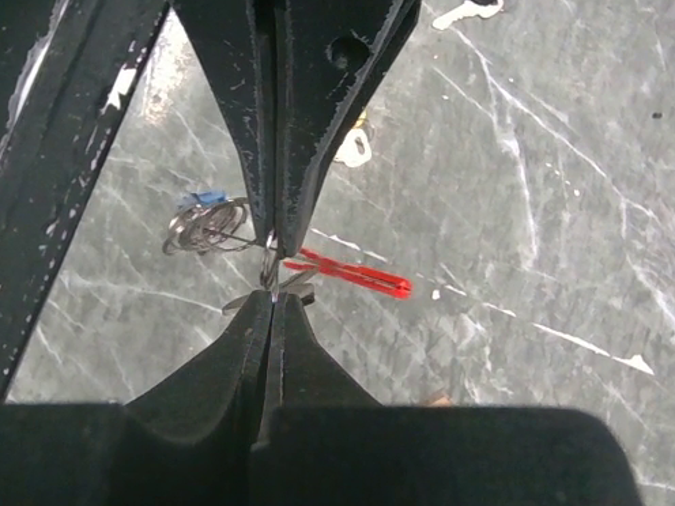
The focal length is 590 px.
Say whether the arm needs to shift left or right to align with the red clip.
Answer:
The answer is right.
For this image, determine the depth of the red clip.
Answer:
Maybe 42.6 cm.
